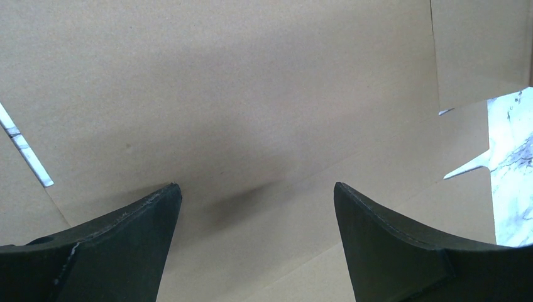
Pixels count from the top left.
> do i go right to grab the cardboard near 482,28? Answer yes or no.
yes
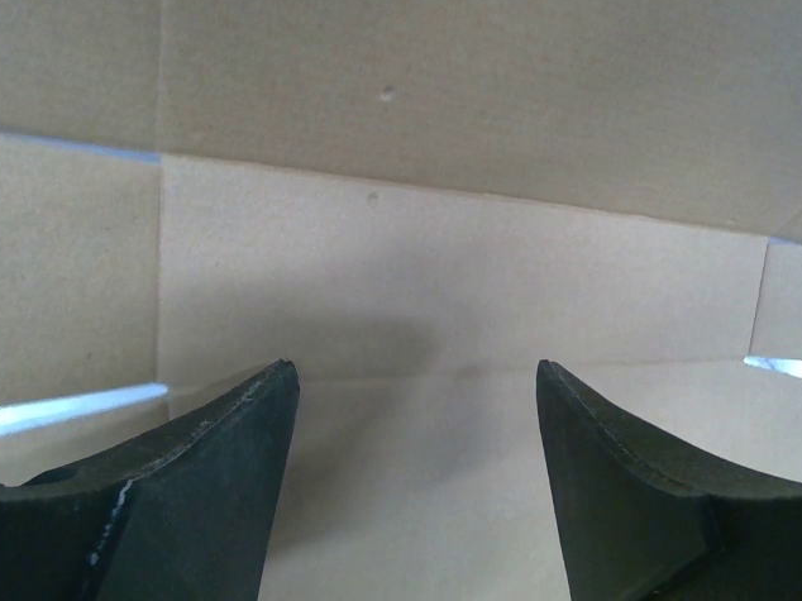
> do i go right to grab the cardboard near 32,214? Answer yes or no.
no
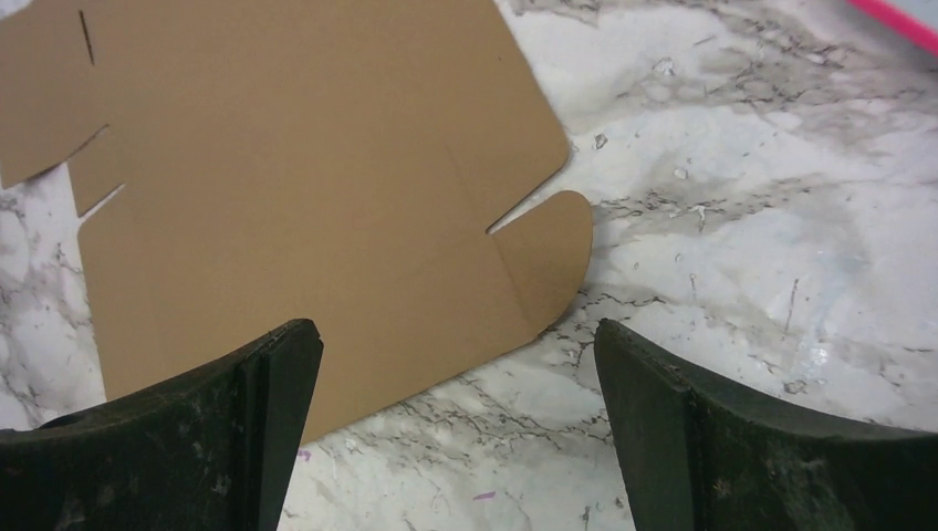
> do i go right to grab the cardboard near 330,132? Answer yes or no.
no
